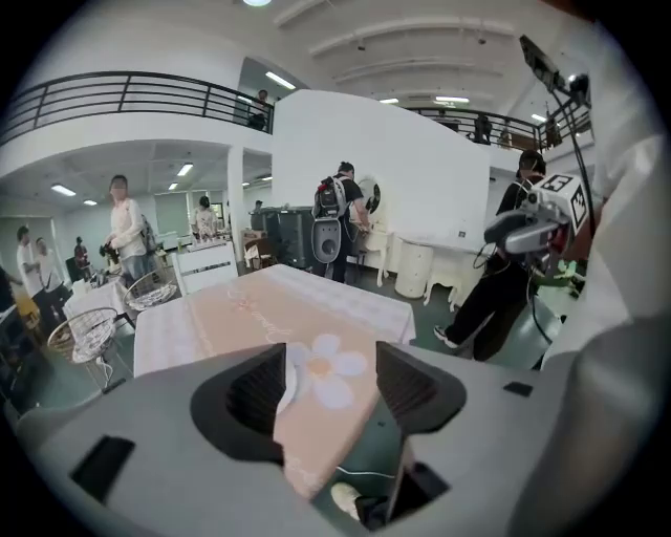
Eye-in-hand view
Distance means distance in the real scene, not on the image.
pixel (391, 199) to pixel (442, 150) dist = 105.5 cm.
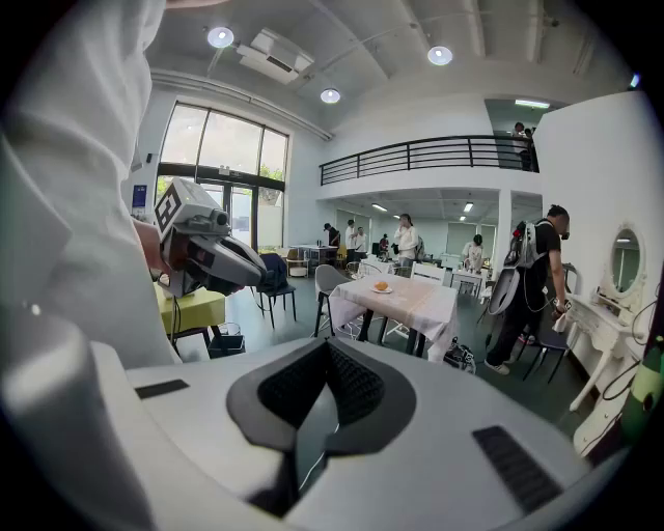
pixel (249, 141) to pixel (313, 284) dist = 453.4 cm.
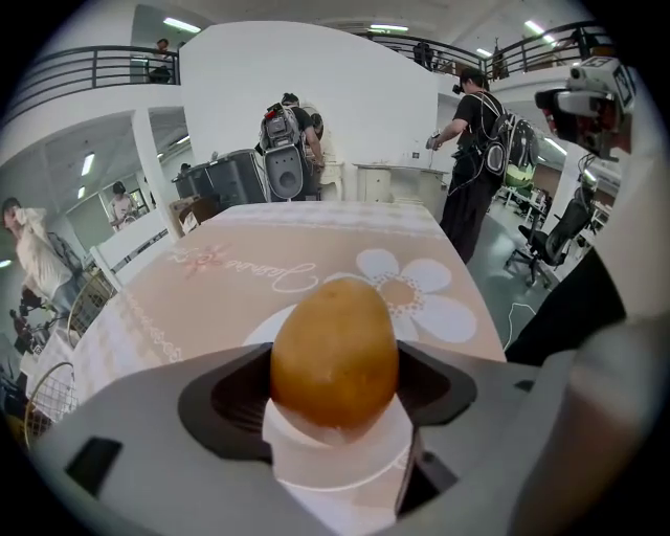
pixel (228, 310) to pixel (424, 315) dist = 22.8 cm.
